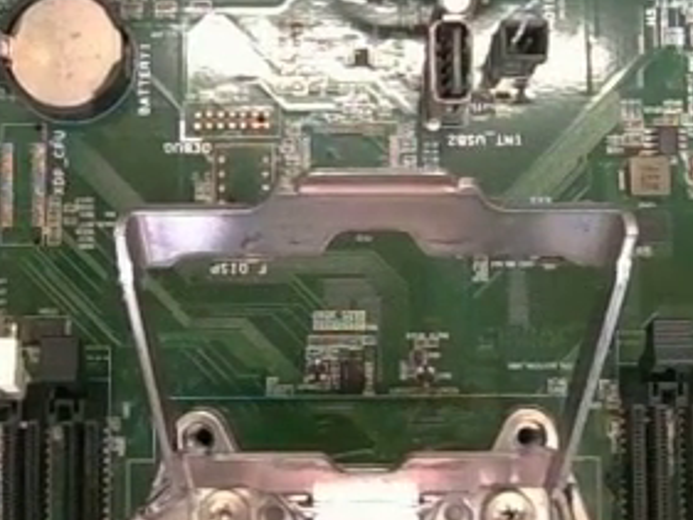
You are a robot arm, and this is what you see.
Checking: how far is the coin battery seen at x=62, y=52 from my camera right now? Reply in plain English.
Looking through the camera, the coin battery seen at x=62, y=52 is about 167 millimeters away.

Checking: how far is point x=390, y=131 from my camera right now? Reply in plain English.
Looking through the camera, point x=390, y=131 is about 172 millimeters away.

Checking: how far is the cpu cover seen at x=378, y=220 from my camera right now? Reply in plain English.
Looking through the camera, the cpu cover seen at x=378, y=220 is about 110 millimeters away.

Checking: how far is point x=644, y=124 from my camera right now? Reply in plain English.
Looking through the camera, point x=644, y=124 is about 173 millimeters away.

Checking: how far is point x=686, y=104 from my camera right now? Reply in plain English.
Looking through the camera, point x=686, y=104 is about 173 millimeters away.

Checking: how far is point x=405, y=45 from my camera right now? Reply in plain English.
Looking through the camera, point x=405, y=45 is about 174 millimeters away.

